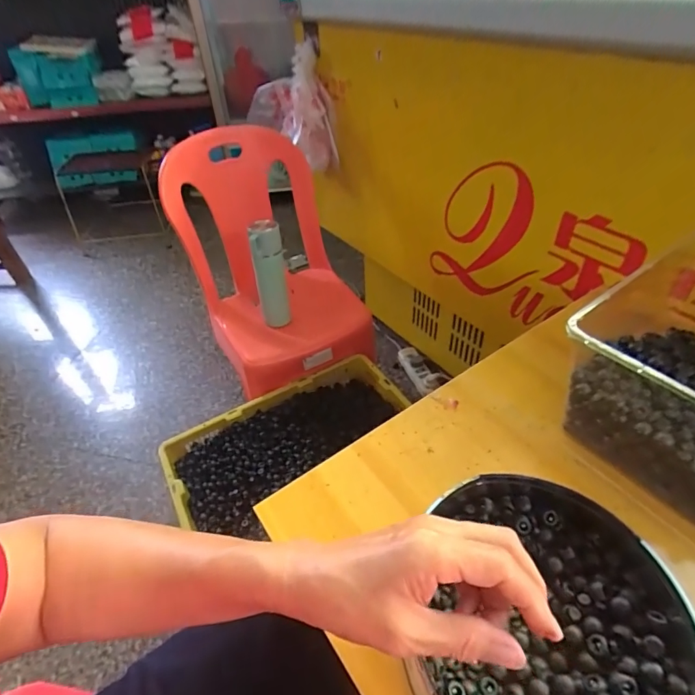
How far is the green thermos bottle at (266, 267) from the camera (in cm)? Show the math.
Endpoints: (261, 219), (279, 327)
True span ≈ 24.6 cm
Apparent span = √((279 - 261)² + (327 - 219)²) = 109 px
Focal length ≈ 430 px
Distance from the camera = focal length × true span / apparent span = 430 × 24.6 / 109 = 97.0 cm
